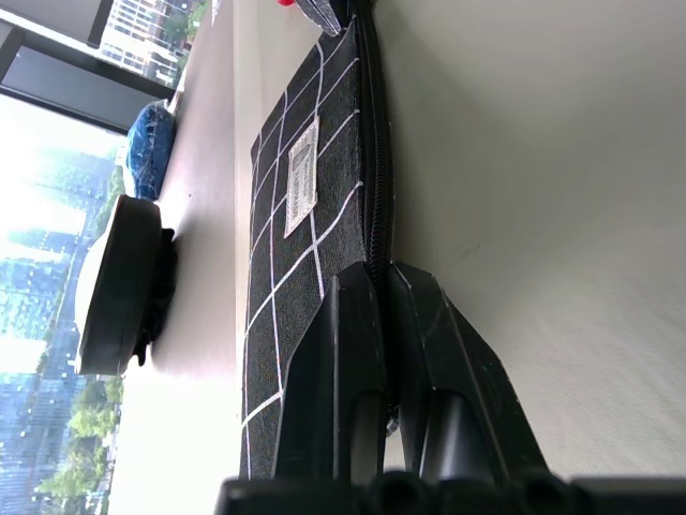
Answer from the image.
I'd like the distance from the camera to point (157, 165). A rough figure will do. 67 cm
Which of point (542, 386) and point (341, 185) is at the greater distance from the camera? Point (341, 185)
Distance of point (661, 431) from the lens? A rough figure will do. 8 cm
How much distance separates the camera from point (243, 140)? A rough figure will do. 33 cm
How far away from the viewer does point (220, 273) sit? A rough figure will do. 31 cm
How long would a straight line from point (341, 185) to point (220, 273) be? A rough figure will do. 19 cm
